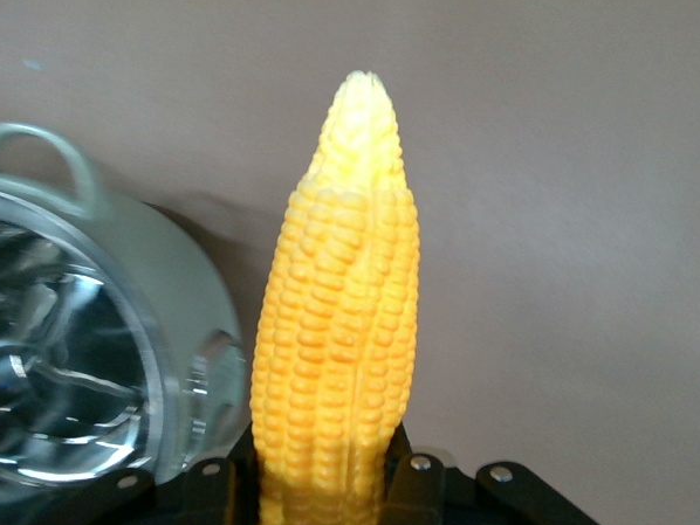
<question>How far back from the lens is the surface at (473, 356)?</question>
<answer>0.36 m.</answer>
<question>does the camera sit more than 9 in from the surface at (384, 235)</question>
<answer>No.</answer>
